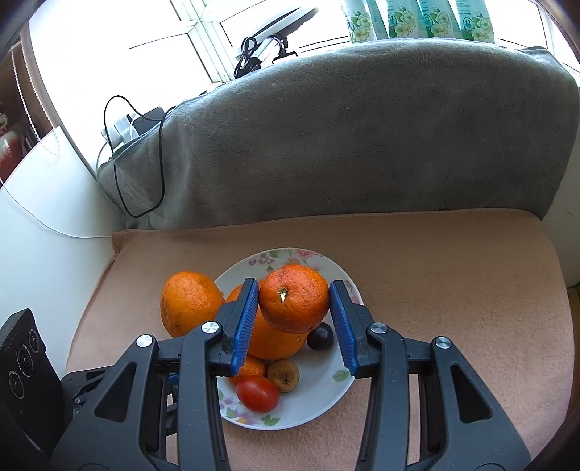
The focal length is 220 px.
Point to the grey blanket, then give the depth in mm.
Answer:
(363, 138), 174 mm

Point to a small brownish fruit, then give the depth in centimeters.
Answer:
(284,375), 14.7 centimeters

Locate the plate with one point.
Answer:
(319, 395)

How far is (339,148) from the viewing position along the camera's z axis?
0.189m

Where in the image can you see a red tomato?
(258, 393)

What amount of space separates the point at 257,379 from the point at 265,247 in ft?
0.546

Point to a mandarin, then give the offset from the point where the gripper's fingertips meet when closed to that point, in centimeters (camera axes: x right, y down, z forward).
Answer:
[294, 299], offset (0.1, -0.1, -2.2)

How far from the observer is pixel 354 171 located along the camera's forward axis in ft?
0.671

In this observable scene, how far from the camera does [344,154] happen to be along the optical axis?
0.192 metres

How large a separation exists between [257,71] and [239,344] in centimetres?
21.6

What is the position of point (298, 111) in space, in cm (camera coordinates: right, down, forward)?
(0.6, -9.9, 17.0)

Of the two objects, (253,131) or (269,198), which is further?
(269,198)

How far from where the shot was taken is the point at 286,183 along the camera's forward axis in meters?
0.233

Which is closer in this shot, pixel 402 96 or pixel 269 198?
pixel 402 96

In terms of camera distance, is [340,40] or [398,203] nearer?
[398,203]

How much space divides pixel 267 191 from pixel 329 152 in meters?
0.086

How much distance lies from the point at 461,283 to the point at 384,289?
77 mm

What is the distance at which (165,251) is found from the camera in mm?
369

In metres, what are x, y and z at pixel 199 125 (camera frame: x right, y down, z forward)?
(-0.096, -0.107, 0.201)

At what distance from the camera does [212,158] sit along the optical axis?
221mm

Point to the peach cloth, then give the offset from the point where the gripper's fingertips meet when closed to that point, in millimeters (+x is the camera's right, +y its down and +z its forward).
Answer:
(453, 290), offset (146, 19, 28)

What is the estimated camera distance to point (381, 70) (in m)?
0.125

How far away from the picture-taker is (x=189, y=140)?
0.216 metres
